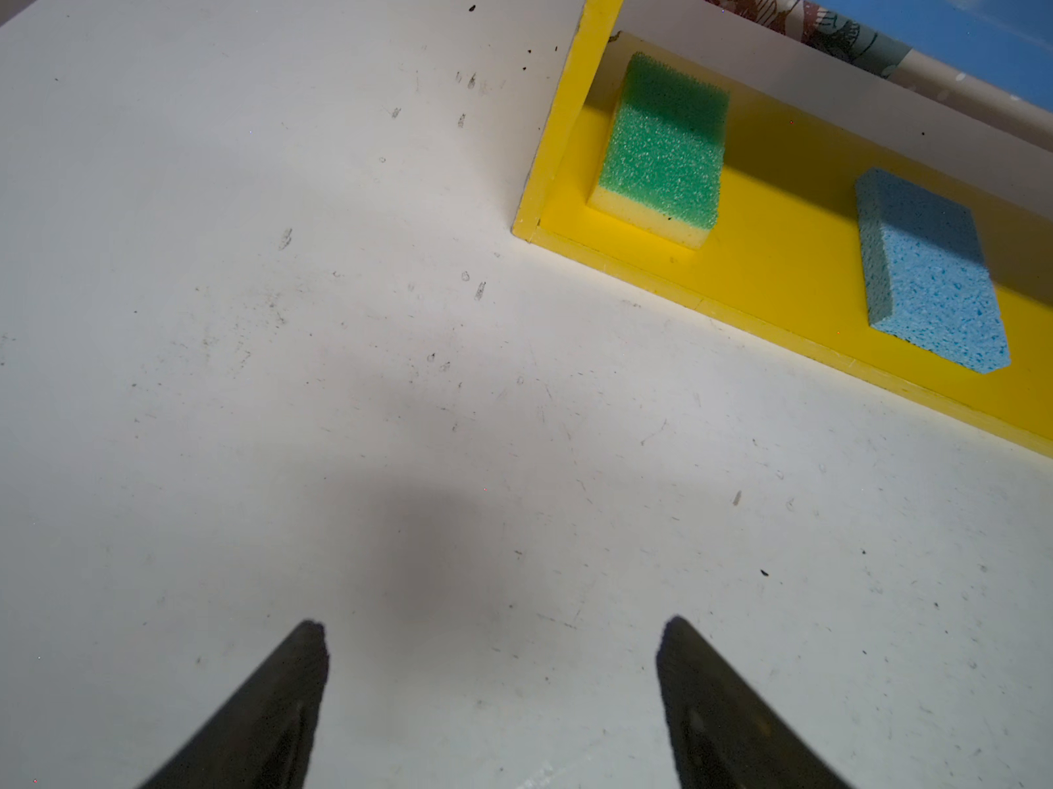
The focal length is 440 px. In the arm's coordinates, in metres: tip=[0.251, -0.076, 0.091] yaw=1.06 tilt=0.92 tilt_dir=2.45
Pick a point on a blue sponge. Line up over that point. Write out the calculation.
Blue sponge: at (928, 286)
Where the gripper would land: (442, 622)
Offset right in the image ≈ 0.276 m
Offset up in the image ≈ 0.163 m
Image right, in the arm's axes = (cos(yaw), sin(yaw)) = (cos(1.06), sin(1.06)) = (0.489, 0.872)
Image up, in the arm's axes = (-sin(yaw), cos(yaw)) = (-0.872, 0.489)
Move = offset right × image right + offset up × image up = 0.276 × (0.489, 0.872) + 0.163 × (-0.872, 0.489) = (-0.007, 0.320) m
New position = tip + move = (0.251, -0.076) + (-0.007, 0.320) = (0.244, 0.244) m
Distance to move = √((-0.007)² + 0.320²) = 0.320 m
Already lined up (within 0.02 m)? 0.320 ≥ 0.02, so no
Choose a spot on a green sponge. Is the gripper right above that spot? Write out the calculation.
Green sponge: at (657, 187)
Where the gripper would land: (442, 622)
Offset right in the image ≈ 0.103 m
Offset up in the image ≈ 0.195 m
Image right, in the arm's axes = (cos(yaw), sin(yaw)) = (cos(1.06), sin(1.06)) = (0.489, 0.872)
Image up, in the arm's axes = (-sin(yaw), cos(yaw)) = (-0.872, 0.489)
Move = offset right × image right + offset up × image up = 0.103 × (0.489, 0.872) + 0.195 × (-0.872, 0.489) = (-0.120, 0.185) m
New position = tip + move = (0.251, -0.076) + (-0.120, 0.185) = (0.131, 0.109) m
Distance to move = √((-0.120)² + 0.185²) = 0.221 m
Lined up (within 0.02 m)? 0.221 ≥ 0.02, so no
